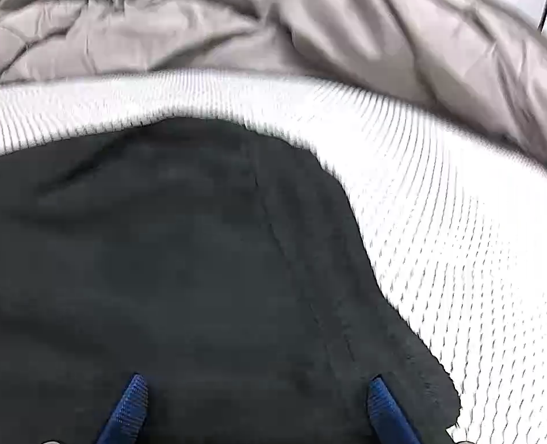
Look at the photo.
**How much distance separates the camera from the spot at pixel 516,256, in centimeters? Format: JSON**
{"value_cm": 24.7}

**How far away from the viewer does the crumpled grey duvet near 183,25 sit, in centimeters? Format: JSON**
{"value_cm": 49.1}

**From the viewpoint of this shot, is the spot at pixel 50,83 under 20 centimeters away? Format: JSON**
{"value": false}

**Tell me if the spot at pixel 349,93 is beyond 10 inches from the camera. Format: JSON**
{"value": true}

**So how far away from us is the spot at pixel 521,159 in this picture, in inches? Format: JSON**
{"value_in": 15.8}

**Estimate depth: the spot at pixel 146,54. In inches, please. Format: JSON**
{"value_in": 19.5}

